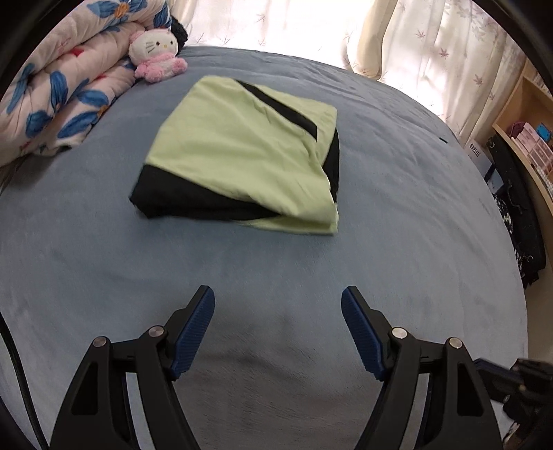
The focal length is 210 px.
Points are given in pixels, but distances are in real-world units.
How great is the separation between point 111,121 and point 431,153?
0.913m

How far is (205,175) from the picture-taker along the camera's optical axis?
0.248 m

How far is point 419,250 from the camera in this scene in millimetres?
307

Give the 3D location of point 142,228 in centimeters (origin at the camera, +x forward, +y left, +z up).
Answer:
(24.7, 17.8, 0.9)

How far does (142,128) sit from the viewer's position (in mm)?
334

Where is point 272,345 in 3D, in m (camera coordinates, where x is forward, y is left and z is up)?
(0.204, 0.003, -0.116)

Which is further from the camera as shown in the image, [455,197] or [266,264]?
[455,197]

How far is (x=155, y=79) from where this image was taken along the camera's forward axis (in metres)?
0.393

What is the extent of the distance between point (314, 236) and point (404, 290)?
0.536 feet

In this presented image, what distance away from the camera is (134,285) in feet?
0.688

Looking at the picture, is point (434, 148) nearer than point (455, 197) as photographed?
No

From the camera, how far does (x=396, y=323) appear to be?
24.1cm

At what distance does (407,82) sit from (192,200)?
117.0 centimetres

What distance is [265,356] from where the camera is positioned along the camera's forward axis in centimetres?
19.7

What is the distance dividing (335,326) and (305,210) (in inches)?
5.63

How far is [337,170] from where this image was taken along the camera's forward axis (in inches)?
12.20

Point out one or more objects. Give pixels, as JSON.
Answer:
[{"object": "pink-and-white plush cat", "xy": [157, 54]}, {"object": "floral quilt", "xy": [69, 90]}]
